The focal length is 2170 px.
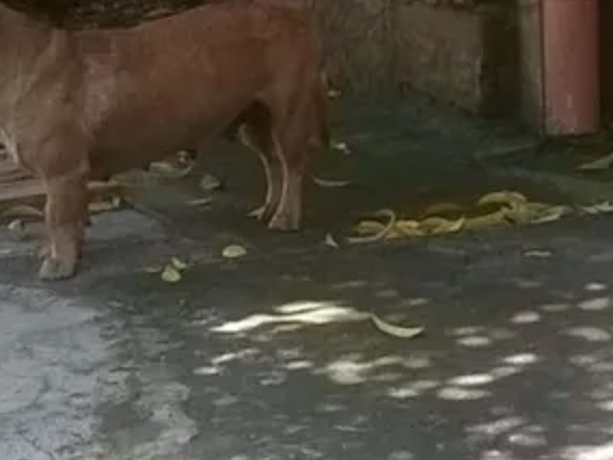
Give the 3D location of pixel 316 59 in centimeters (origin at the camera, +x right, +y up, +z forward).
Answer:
(3, 53, 671)

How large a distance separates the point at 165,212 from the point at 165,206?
96mm

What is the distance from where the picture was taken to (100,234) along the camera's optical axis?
22.1 feet

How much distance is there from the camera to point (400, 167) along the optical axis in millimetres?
7486

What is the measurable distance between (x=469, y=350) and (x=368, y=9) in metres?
3.34

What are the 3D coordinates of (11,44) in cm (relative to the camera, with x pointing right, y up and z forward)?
(-85, 54, 621)

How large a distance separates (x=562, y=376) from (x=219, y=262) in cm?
148

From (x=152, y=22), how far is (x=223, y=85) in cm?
30

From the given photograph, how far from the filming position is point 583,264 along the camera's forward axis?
6.11m

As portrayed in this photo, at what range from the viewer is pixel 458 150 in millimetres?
7616

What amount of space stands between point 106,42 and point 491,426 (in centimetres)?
209

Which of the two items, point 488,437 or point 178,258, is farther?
point 178,258

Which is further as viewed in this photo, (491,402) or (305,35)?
(305,35)

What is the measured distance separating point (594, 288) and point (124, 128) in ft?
4.82

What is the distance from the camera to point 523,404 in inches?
196

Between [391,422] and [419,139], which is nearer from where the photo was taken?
[391,422]

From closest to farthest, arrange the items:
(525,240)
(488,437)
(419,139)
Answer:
(488,437) → (525,240) → (419,139)

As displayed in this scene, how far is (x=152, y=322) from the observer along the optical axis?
5.72 metres

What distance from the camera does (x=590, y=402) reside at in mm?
4969

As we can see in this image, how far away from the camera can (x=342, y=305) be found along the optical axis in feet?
19.2

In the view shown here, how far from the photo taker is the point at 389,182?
7.30m

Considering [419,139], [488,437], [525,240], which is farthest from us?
[419,139]

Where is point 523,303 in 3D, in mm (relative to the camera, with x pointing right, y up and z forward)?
(571, -193, 5768)
